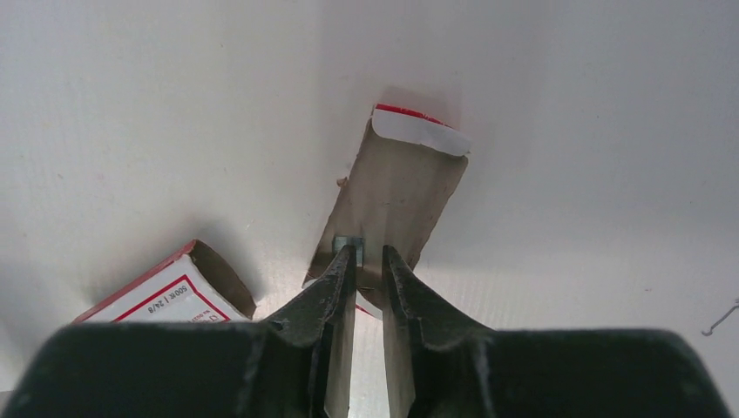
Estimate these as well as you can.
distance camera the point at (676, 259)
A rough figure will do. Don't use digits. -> Fifteen centimetres.
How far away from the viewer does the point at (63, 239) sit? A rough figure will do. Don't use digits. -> Sixteen centimetres.
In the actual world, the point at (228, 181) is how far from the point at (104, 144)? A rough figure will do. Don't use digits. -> Five centimetres.
